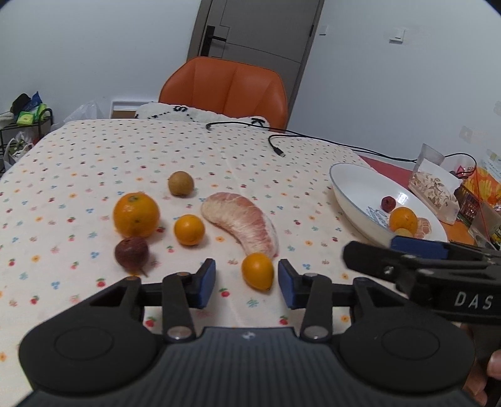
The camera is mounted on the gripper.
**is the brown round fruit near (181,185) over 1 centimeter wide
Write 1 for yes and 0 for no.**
1

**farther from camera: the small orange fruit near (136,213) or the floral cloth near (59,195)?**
floral cloth

